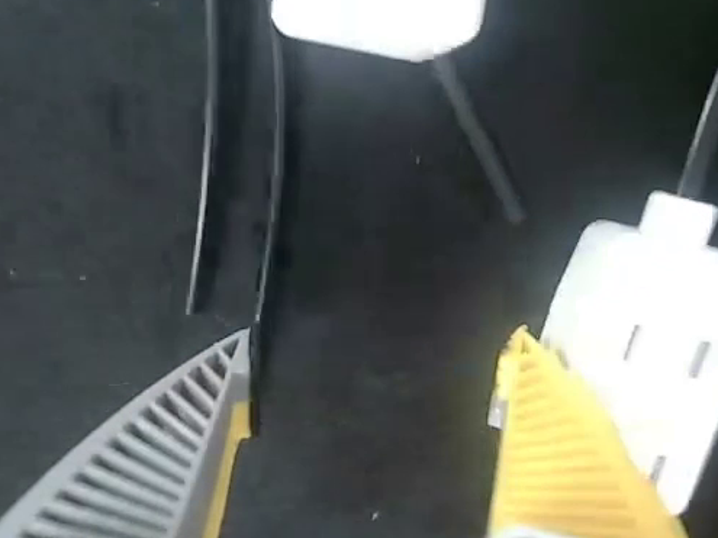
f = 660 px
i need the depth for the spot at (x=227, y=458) The camera is 10.6 centimeters from the spot at (x=227, y=458).
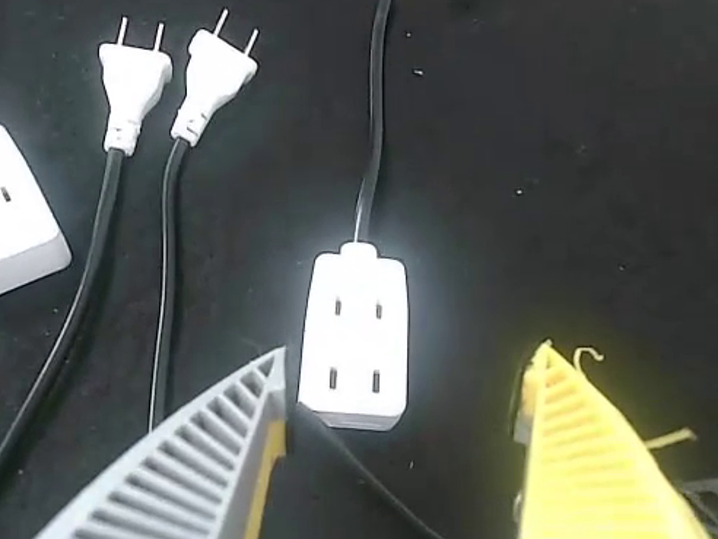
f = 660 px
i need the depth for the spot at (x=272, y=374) The camera is 12.3 centimeters from the spot at (x=272, y=374).
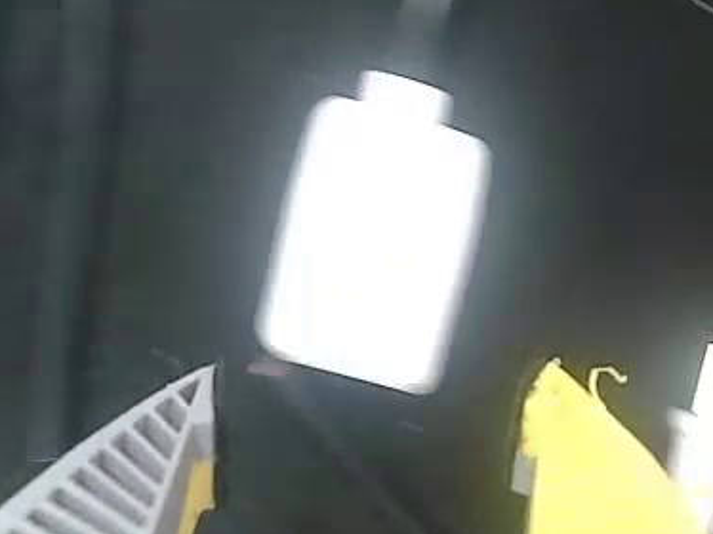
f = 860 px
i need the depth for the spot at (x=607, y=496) The camera is 10.1 centimeters from the spot at (x=607, y=496).
